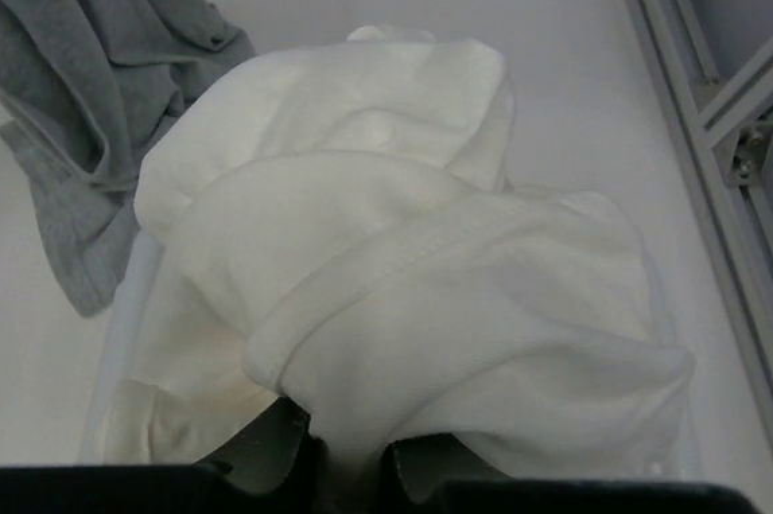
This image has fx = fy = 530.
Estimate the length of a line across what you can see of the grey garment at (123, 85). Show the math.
Actual size ≈ 24.7 cm
Endpoints: (7, 143), (238, 29)
Size in the image = √((238 - 7)² + (143 - 29)²) = 258 px
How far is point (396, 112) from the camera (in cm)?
12.1
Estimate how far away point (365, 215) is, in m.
0.11
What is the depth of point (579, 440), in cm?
10.3
